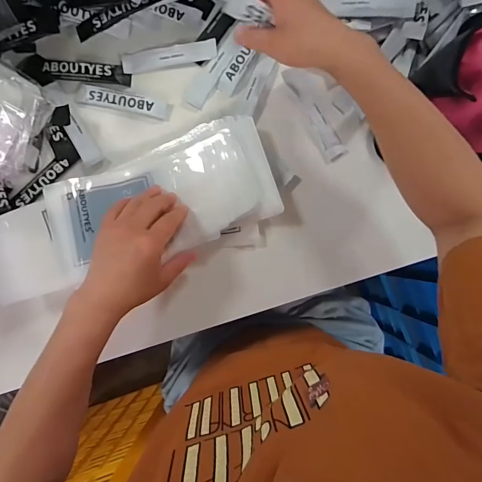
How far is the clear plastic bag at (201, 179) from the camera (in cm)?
42.6
